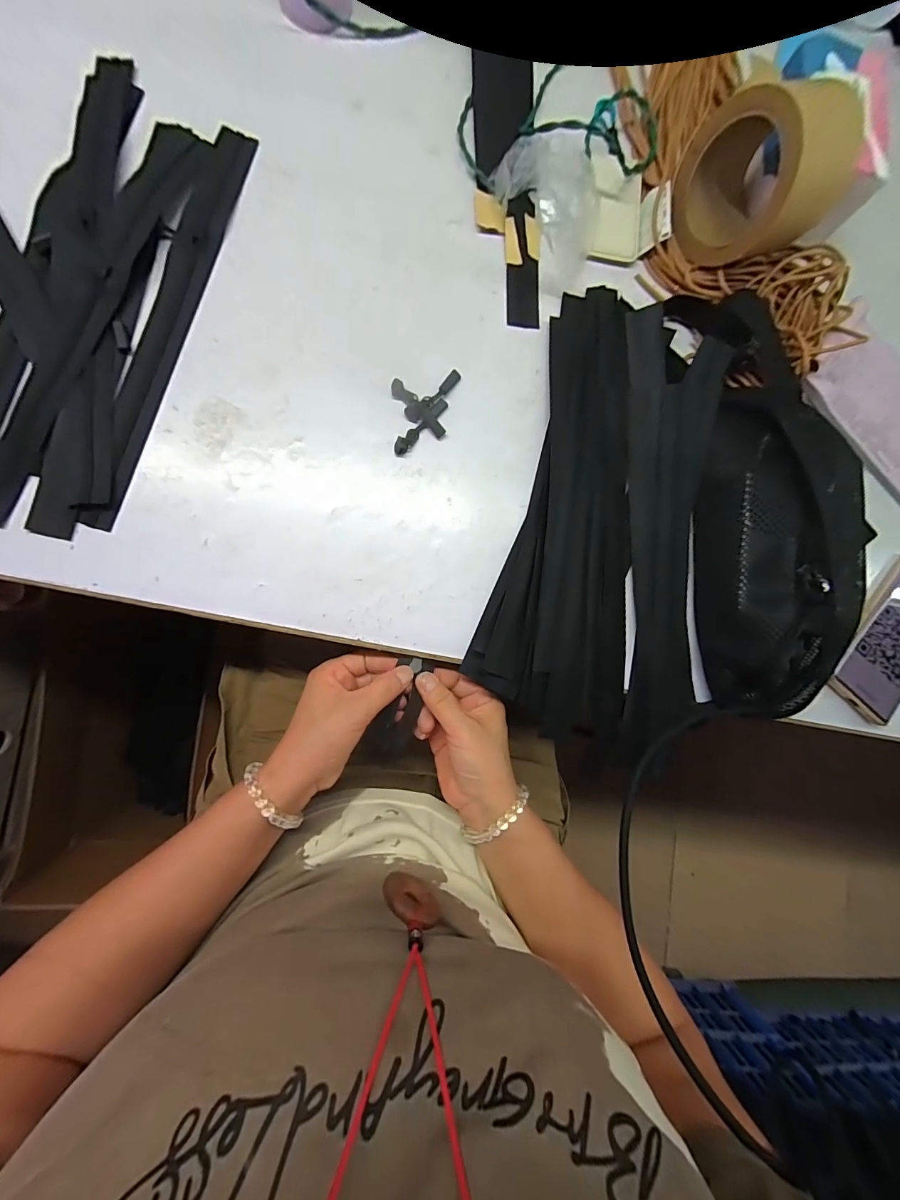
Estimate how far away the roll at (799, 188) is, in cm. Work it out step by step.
Edge pixels: (678, 172), (856, 172)
Physical size ~ 15.1 cm
Size in the image = 856 - 678 = 178 px
Focal length ~ 400 px
Depth = focal length * physical size / size in the image = 400 * 15.1 / 178 = 33.9 cm
